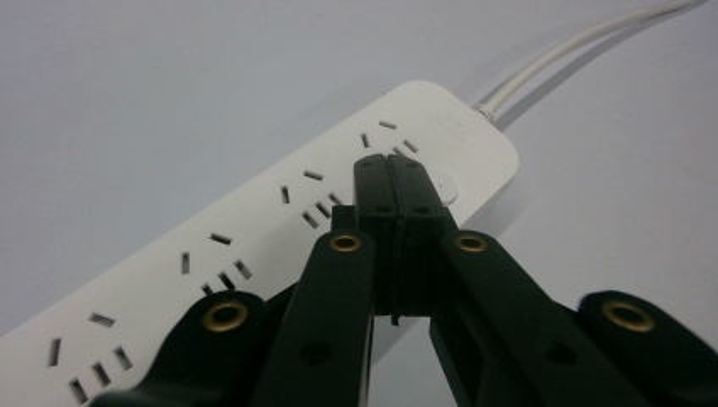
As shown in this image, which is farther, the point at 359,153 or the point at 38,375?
the point at 359,153

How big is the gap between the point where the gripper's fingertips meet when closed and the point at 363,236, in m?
0.033

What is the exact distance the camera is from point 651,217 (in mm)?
192

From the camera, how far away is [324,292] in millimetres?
64

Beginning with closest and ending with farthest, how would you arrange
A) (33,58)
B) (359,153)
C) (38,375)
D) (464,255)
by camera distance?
1. (464,255)
2. (38,375)
3. (359,153)
4. (33,58)

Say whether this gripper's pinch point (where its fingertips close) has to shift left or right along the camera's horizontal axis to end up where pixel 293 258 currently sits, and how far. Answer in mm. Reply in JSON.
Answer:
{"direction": "left", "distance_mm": 33}

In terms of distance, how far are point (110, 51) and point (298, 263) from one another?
18.5 centimetres

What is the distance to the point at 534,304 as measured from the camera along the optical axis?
61mm

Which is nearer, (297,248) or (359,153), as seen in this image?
(297,248)

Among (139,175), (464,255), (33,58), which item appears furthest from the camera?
(33,58)

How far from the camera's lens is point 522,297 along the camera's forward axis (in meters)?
0.063

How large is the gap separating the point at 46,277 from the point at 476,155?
0.606 ft

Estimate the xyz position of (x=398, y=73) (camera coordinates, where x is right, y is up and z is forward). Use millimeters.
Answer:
(24, 80, 226)

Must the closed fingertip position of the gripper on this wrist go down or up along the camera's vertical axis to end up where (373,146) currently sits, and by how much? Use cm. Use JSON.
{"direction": "up", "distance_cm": 2.6}

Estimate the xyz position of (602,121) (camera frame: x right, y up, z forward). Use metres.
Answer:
(0.150, 0.051, 0.225)

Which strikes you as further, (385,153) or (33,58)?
(33,58)

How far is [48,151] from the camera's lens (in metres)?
0.176

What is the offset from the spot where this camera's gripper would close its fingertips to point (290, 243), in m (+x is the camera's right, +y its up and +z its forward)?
(-0.034, -0.012, 0.019)

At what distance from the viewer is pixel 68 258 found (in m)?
0.152

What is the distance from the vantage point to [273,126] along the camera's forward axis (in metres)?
0.197

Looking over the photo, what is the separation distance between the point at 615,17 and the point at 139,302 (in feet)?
1.119

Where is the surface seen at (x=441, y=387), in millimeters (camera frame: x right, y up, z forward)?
(32, -71, 142)

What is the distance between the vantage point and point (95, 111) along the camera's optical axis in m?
0.190

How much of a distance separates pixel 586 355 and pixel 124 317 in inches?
4.81

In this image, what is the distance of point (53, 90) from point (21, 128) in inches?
1.05

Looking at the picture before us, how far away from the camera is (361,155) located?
153 millimetres

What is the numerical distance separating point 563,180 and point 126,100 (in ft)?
0.786
